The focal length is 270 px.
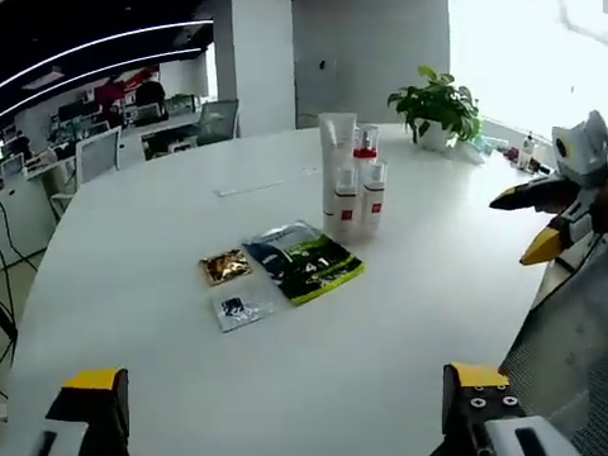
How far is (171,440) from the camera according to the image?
0.150 meters

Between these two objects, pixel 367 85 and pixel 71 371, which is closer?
pixel 71 371

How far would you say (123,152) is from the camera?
1.851 metres

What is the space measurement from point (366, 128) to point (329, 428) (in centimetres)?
38.9

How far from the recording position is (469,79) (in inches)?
72.48

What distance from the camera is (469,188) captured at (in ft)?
2.086

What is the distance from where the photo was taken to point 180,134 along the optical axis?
231.0cm

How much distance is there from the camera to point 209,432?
0.163 m

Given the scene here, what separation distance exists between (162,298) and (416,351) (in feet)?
1.003

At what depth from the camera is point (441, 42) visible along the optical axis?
1.848m

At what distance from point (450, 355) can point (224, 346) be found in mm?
235

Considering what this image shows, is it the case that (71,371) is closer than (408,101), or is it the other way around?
(71,371)

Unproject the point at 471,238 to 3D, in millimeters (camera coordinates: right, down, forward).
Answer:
(303, 14, 414)

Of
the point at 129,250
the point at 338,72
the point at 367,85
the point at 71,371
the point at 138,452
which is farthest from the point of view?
the point at 338,72

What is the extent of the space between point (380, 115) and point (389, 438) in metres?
3.091

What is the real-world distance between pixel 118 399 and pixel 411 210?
1.718 feet

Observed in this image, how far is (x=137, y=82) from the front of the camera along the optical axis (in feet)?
12.378

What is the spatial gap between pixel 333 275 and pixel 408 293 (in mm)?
99

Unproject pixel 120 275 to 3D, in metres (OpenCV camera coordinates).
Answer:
(-0.279, 0.068, 0.335)

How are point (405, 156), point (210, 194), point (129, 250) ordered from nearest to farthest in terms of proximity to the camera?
point (129, 250)
point (210, 194)
point (405, 156)

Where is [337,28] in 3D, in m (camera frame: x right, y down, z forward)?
(0.466, -2.533, 2.684)

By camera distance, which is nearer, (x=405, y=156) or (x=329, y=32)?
(x=405, y=156)

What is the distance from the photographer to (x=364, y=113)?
2925mm
